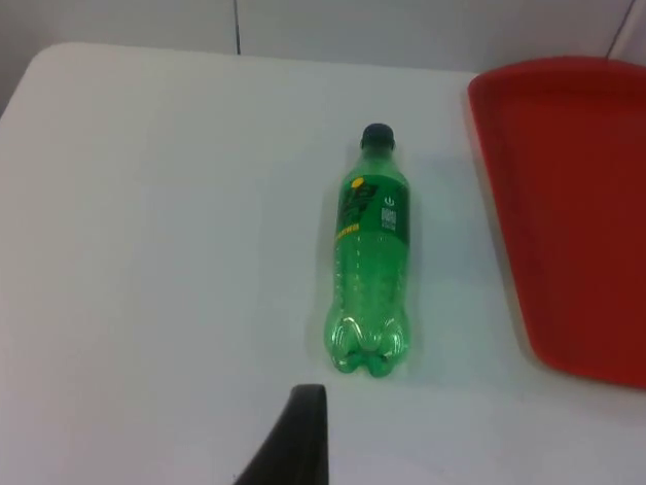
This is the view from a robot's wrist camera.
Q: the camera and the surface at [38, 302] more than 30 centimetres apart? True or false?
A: True.
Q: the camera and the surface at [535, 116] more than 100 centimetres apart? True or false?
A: False.
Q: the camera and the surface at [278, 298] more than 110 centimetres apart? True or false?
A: False.
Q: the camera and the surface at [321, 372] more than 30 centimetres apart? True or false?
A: True.
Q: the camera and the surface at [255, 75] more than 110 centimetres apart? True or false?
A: False.
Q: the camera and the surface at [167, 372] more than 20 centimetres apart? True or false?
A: True.
